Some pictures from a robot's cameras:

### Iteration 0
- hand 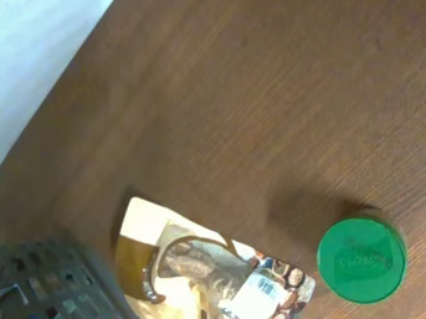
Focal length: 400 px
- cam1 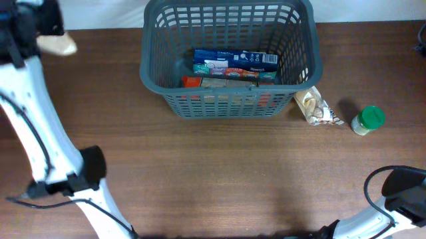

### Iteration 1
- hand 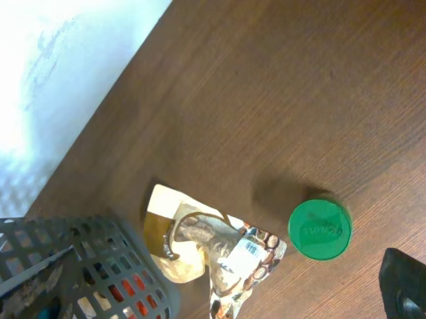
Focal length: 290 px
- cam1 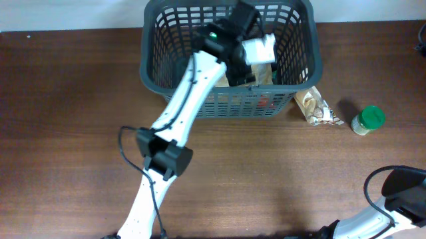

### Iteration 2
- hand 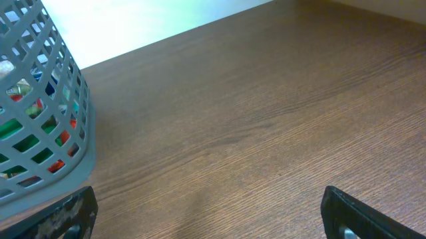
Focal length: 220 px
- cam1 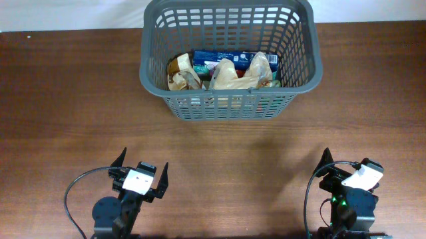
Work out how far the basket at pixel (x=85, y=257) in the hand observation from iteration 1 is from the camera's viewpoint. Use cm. about 39.0 centimeters
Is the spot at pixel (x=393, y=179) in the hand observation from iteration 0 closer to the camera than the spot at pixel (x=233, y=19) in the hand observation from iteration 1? yep
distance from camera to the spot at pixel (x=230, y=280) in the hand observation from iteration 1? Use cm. about 37.9 centimeters
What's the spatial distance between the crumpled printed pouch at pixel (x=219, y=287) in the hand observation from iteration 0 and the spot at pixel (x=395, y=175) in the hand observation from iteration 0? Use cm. about 20.0 centimeters
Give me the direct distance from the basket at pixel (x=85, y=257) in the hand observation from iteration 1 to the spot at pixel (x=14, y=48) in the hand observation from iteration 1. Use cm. about 28.6 centimeters
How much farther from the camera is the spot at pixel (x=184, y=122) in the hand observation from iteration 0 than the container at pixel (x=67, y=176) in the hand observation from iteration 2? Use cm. 18.9 centimeters
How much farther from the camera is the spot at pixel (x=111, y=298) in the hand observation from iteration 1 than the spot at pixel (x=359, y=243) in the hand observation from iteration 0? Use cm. 6.5 centimeters
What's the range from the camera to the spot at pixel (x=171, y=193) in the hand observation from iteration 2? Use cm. about 25.3 centimeters
